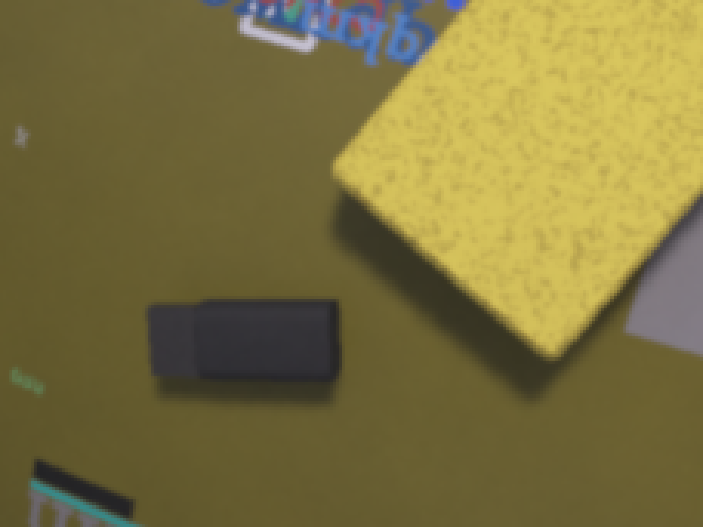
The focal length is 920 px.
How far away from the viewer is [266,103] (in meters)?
0.252

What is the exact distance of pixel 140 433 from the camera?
0.888ft

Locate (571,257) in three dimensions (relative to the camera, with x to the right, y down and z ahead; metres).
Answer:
(0.053, -0.001, 0.216)

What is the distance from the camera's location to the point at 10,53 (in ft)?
0.873

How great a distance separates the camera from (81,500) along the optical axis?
0.911 ft

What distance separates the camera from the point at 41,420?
10.91 inches

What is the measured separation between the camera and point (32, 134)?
0.876 feet

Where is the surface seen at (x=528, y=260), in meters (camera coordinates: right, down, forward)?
(0.042, -0.001, 0.218)

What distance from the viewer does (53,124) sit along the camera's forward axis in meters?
0.265

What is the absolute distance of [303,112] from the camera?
0.822ft
